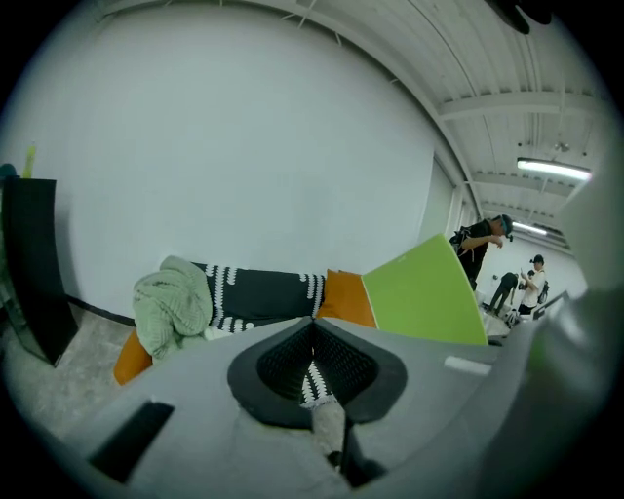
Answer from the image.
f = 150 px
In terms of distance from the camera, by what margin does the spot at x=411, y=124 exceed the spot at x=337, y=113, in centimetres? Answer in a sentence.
From the viewpoint, the spot at x=411, y=124 is farther than the spot at x=337, y=113 by approximately 33 cm.

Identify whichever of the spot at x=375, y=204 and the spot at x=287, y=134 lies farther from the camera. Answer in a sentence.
Checking the spot at x=375, y=204 against the spot at x=287, y=134, the farther from the camera turns out to be the spot at x=375, y=204.

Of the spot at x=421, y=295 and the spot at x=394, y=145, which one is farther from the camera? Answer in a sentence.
Out of the spot at x=394, y=145 and the spot at x=421, y=295, the one further from the camera is the spot at x=394, y=145.

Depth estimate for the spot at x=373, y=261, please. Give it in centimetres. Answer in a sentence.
From the lens, the spot at x=373, y=261 is about 137 cm away.

